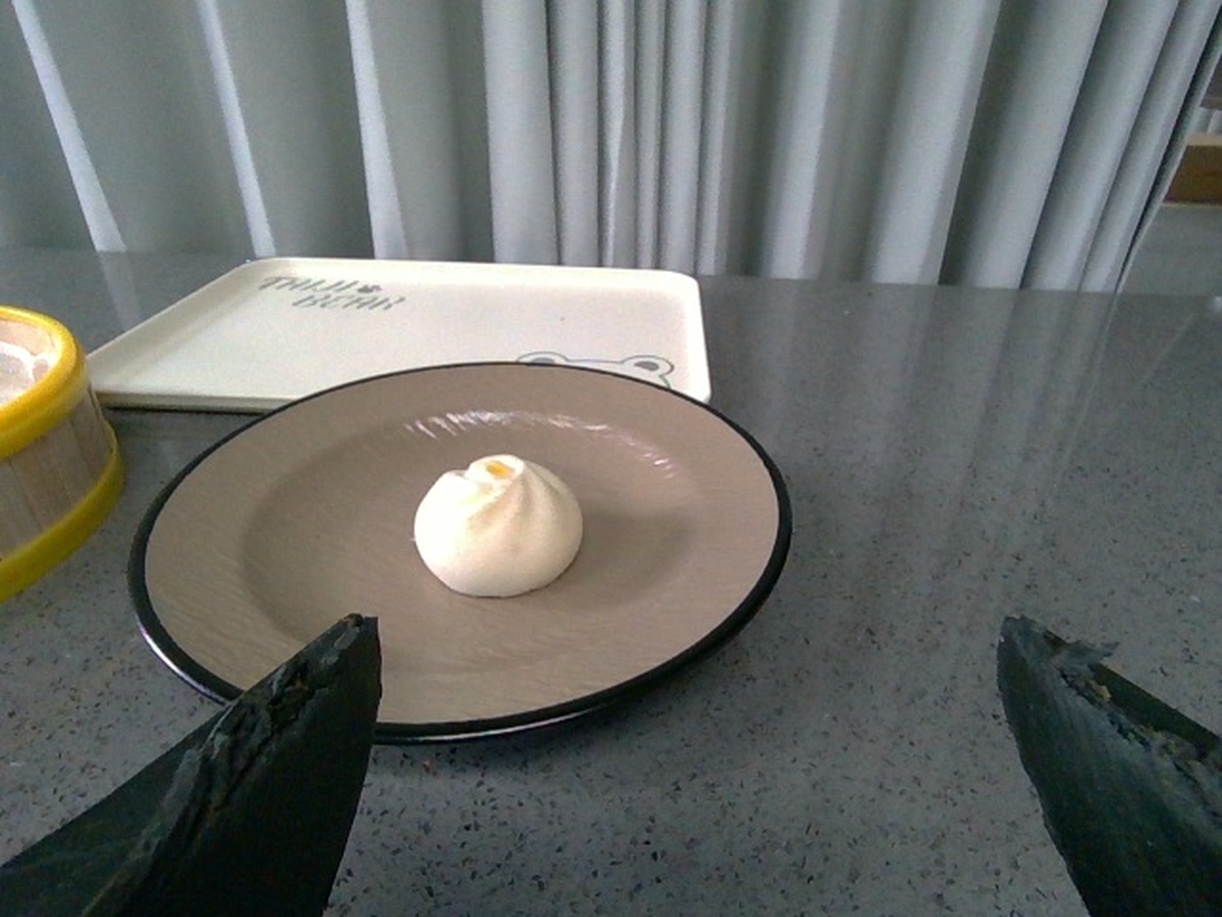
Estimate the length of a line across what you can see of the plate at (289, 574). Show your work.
Real size ~ 20.8 cm
Opposite edges: (133, 591), (789, 513)
Size in the image = sqrt((789 - 133)**2 + (591 - 513)**2) = 661 px
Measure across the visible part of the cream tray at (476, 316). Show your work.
Real size ~ 39.5 cm
Opposite edges: (114, 339), (700, 324)
Size in the image = sqrt((700 - 114)**2 + (339 - 324)**2) = 586 px
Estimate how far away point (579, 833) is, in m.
0.212
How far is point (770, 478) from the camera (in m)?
0.285
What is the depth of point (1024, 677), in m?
0.093
